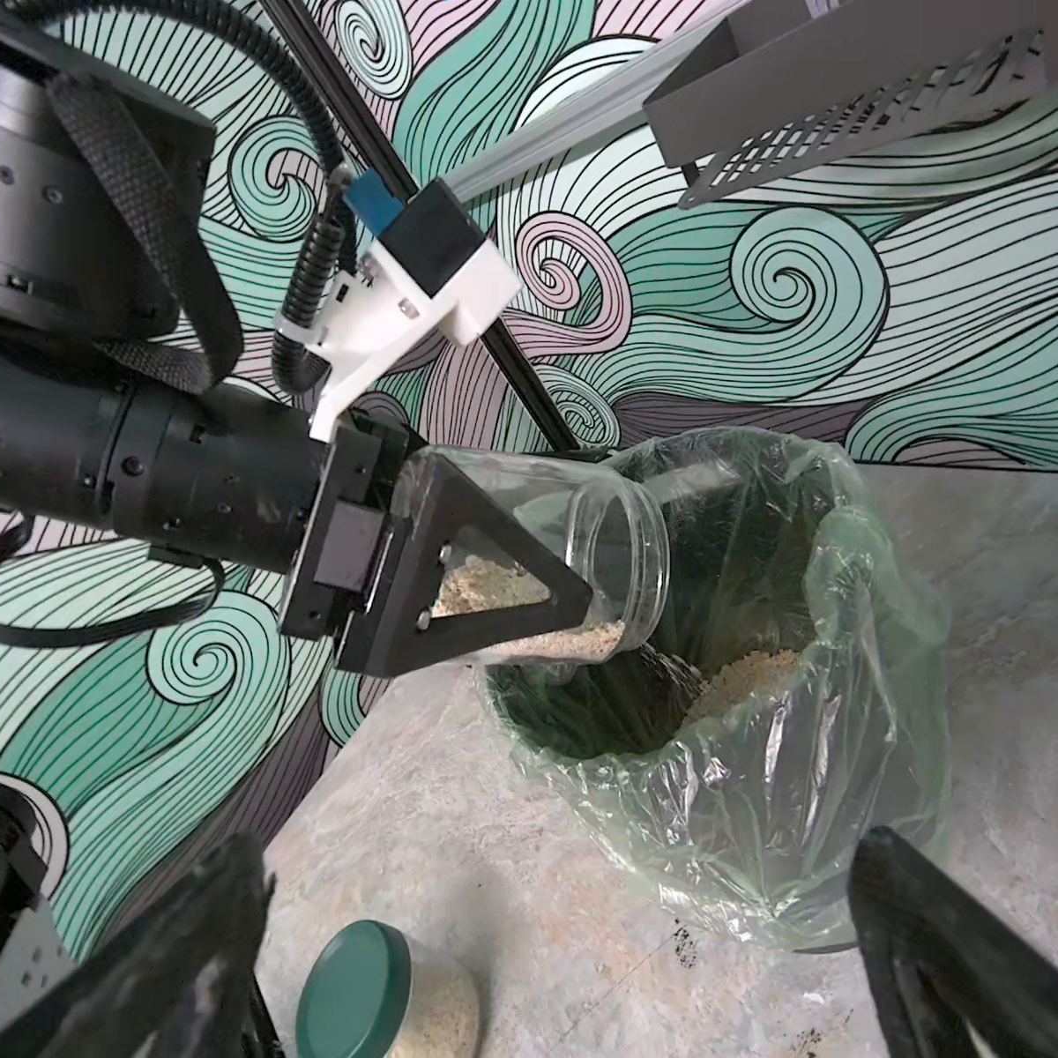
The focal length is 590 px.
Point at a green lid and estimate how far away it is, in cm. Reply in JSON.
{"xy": [355, 997], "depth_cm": 38.6}
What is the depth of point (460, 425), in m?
0.868
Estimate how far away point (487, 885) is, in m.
0.508
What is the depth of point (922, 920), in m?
0.078
